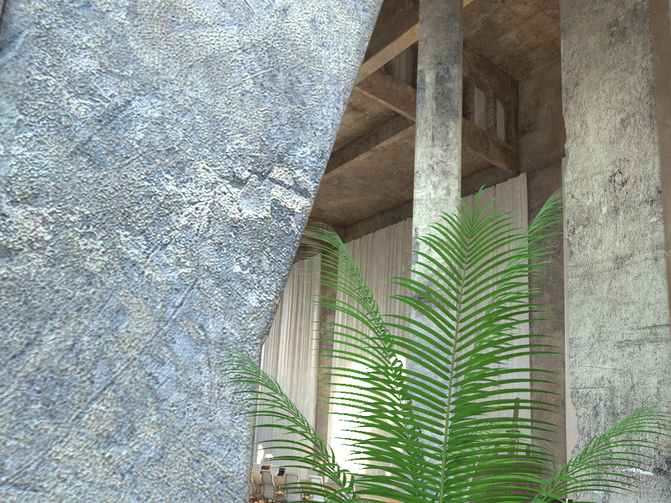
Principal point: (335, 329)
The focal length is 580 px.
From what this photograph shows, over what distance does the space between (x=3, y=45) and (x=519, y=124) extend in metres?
15.9

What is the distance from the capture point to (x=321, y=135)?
5.13 feet

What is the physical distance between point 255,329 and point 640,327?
9.41 feet

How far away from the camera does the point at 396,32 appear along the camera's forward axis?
5.96 meters

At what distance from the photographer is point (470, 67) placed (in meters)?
14.3

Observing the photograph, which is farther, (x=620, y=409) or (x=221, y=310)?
(x=620, y=409)

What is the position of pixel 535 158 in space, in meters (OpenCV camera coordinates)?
(5.09, -4.34, 14.64)

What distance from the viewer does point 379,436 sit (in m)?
0.74

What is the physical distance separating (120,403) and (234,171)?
607mm

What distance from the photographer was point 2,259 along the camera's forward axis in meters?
1.05

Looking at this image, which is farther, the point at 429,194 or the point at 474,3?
the point at 474,3

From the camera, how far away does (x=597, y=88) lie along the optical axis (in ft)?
12.9

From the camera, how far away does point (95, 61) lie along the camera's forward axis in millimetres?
1206

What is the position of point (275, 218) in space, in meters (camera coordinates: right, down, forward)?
(-0.15, -0.28, 1.44)

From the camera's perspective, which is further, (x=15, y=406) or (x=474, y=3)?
(x=474, y=3)

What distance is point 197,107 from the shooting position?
1342 millimetres

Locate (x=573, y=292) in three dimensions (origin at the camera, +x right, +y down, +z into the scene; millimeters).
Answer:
(1570, -244, 3807)

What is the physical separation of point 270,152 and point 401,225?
17.0 m

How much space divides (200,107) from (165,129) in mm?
114

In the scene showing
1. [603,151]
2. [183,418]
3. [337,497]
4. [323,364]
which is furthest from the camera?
[323,364]

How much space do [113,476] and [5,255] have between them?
46 cm

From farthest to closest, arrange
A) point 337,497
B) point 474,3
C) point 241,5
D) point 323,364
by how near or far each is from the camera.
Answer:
point 323,364
point 474,3
point 241,5
point 337,497

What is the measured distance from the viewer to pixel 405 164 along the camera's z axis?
16.0 metres
